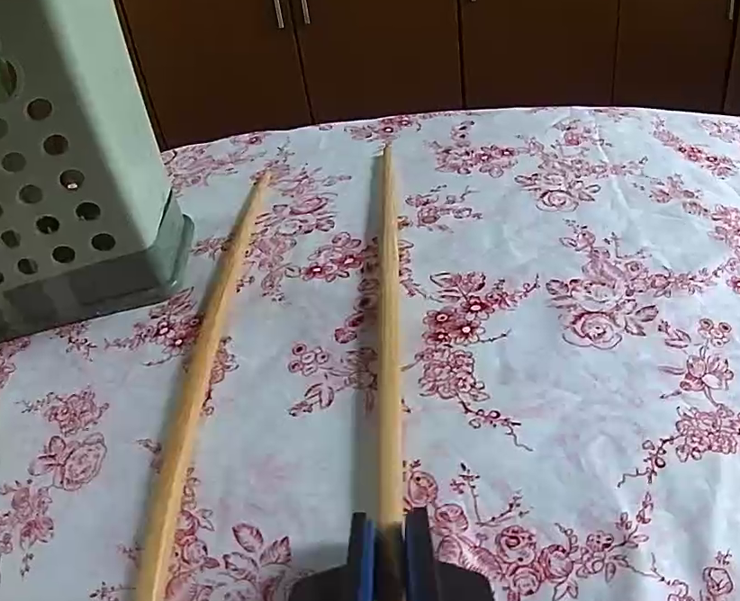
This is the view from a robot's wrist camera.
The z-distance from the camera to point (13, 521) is 13.4 cm.
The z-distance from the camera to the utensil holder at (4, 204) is 16.4 cm.
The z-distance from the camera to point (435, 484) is 13.2 cm.
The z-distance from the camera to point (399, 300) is 18.5 cm.
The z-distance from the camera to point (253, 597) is 11.3 cm.
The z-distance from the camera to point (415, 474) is 13.5 cm.
